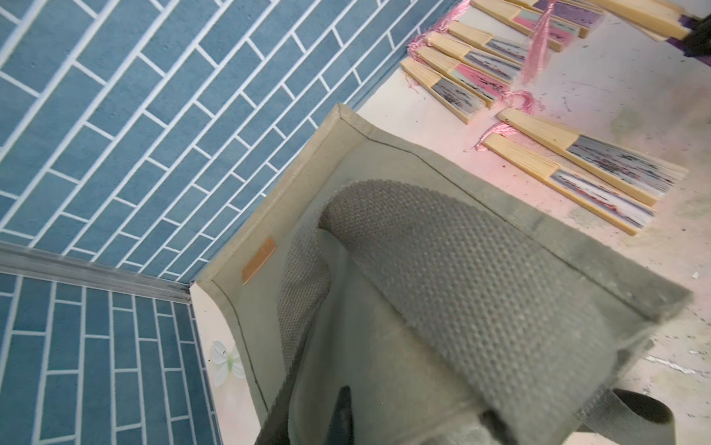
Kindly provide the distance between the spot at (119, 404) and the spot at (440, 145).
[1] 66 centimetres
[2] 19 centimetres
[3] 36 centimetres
[1]
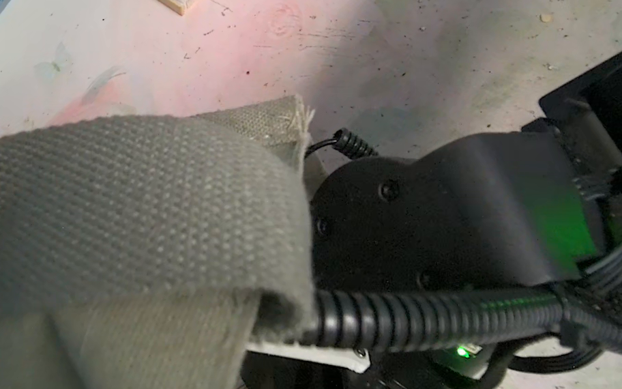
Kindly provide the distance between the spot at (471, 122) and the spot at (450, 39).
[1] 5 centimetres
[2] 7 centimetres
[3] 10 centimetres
[2]
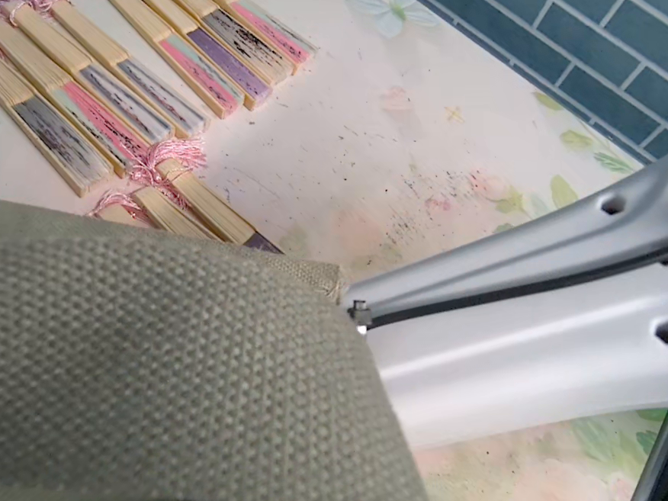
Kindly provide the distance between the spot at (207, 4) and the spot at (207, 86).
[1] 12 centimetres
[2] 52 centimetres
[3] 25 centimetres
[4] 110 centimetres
[1]
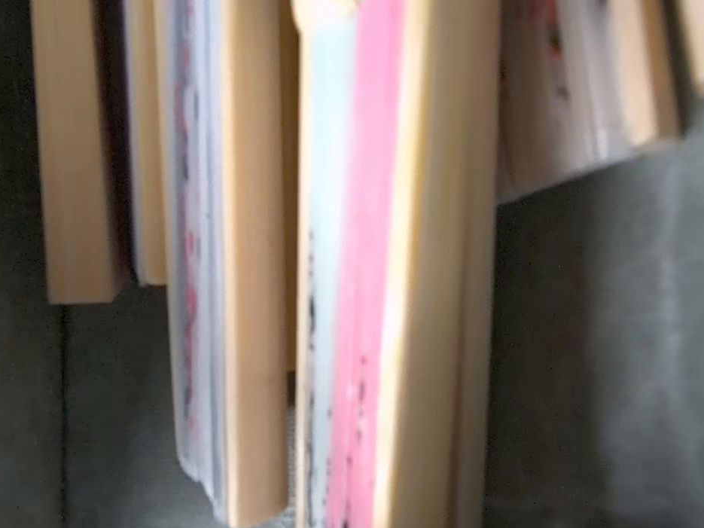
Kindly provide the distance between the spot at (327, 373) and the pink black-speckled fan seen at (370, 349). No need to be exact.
1 centimetre.
